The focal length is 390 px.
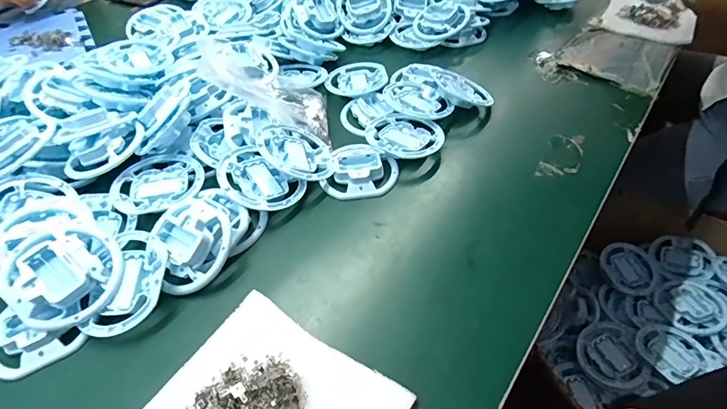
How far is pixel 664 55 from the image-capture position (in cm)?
66.3

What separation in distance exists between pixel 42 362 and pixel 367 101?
0.50m

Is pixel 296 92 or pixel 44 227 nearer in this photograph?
pixel 44 227

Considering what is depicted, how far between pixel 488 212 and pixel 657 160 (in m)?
0.52

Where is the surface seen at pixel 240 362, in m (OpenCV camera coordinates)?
(-0.110, 0.142, 0.346)

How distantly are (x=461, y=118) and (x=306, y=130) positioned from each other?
0.793 feet

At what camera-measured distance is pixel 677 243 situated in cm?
78.5

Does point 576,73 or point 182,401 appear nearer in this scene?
point 182,401

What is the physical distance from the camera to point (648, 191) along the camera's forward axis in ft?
2.49

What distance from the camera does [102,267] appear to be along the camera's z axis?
39.5cm

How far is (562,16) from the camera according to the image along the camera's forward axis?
828 millimetres

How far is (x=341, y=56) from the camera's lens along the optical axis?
75.5 centimetres

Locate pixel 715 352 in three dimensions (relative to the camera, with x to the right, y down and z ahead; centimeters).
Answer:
(58.0, 24.4, 63.8)

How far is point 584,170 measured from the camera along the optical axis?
0.51 metres

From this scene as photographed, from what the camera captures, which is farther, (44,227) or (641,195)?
(641,195)

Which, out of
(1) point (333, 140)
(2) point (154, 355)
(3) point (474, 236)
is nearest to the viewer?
(2) point (154, 355)

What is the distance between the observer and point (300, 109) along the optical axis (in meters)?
0.58

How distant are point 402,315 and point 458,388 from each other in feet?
0.27

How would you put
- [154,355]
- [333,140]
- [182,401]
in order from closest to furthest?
[182,401], [154,355], [333,140]

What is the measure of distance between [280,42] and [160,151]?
0.30 meters

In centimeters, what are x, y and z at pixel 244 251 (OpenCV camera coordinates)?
(-14.0, 5.5, 45.5)

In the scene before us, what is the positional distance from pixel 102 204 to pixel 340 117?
0.34 m

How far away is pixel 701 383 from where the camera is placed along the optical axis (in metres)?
0.29
